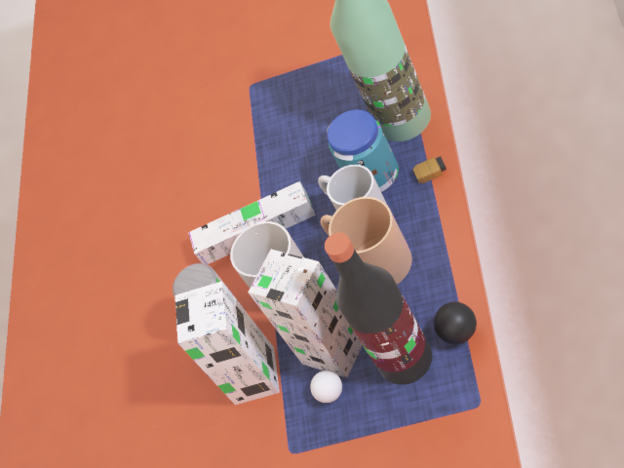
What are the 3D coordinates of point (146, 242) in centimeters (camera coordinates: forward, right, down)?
(178.4, -26.2, 1.3)

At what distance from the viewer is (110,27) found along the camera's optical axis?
209.4cm

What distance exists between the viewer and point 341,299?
4.451ft

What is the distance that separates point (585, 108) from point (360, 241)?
3.132ft

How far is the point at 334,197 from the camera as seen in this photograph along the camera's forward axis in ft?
5.354

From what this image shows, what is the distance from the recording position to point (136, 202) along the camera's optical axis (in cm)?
183.7

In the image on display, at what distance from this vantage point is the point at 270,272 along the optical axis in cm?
140.9

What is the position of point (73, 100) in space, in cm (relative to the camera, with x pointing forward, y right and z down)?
(201.9, -42.8, -23.9)

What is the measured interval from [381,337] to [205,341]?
224 mm

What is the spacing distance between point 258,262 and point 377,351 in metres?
0.292

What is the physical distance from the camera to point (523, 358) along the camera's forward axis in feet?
6.981

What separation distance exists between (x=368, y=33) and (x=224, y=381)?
1.674 feet

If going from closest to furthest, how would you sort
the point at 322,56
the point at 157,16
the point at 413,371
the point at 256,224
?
1. the point at 413,371
2. the point at 256,224
3. the point at 322,56
4. the point at 157,16

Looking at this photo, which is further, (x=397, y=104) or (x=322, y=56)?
(x=322, y=56)

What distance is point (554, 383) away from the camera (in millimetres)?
2080

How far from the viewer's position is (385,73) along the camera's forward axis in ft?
5.239

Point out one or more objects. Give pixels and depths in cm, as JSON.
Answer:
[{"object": "box", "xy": [305, 312], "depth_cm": 139.4}]

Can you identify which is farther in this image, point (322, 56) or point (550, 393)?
point (550, 393)
